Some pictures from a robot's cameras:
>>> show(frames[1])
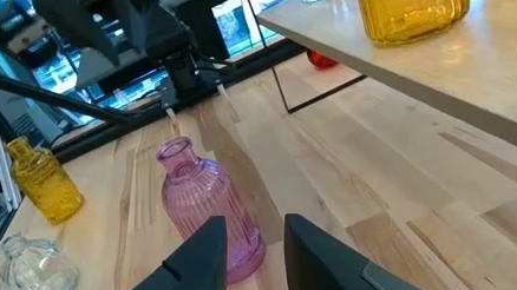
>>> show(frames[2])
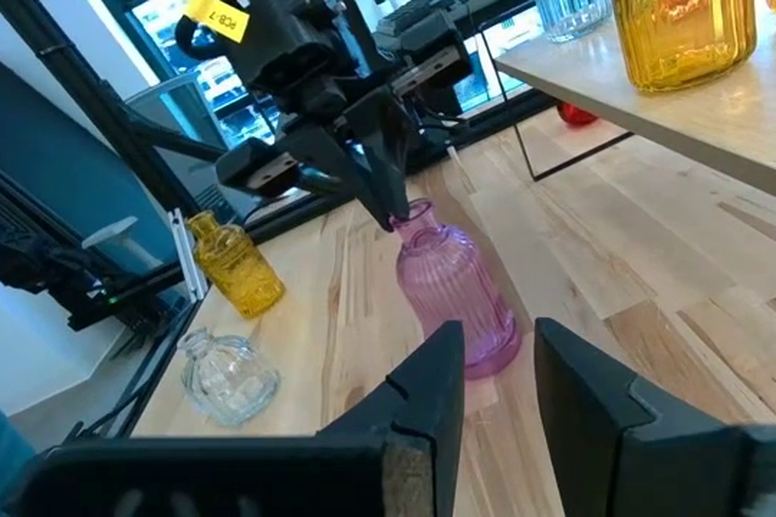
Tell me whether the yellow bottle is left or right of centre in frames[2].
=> left
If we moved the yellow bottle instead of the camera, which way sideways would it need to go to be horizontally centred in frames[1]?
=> right
